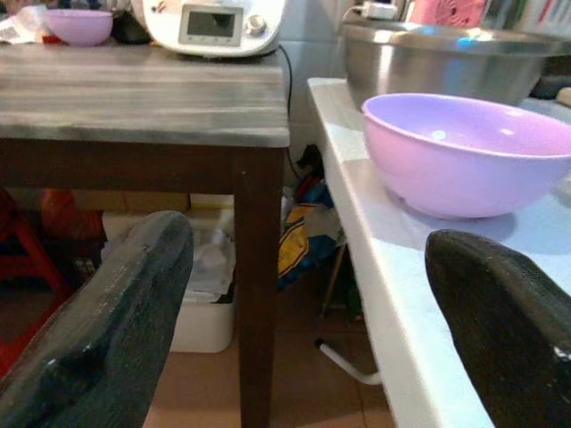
[request] how about the lilac bowl located at (464, 152), is it farther than 19 in from the camera
Answer yes or no.
[reply] no
[request] How far away does point (112, 267) sit from the point where this was shot?
[reply] approx. 2.7 in
[request] In this picture, how far from the camera is point (100, 388)?
[reply] approx. 2.2 in
